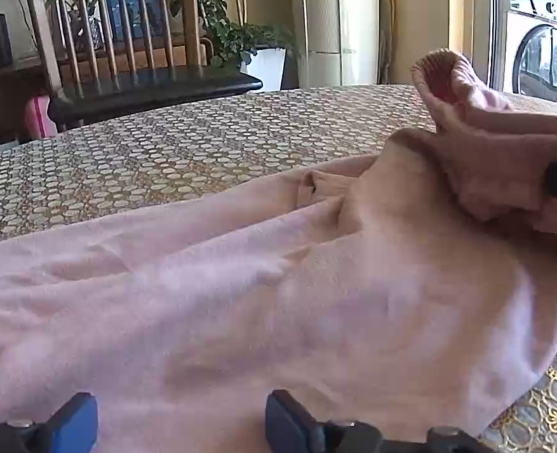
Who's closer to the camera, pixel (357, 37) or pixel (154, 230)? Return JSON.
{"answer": "pixel (154, 230)"}
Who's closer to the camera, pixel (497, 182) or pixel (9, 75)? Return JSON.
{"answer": "pixel (497, 182)"}
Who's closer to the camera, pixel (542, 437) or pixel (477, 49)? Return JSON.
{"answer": "pixel (542, 437)"}
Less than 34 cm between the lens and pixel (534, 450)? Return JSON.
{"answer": true}
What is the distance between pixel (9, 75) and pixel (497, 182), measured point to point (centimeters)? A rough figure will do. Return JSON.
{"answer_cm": 157}
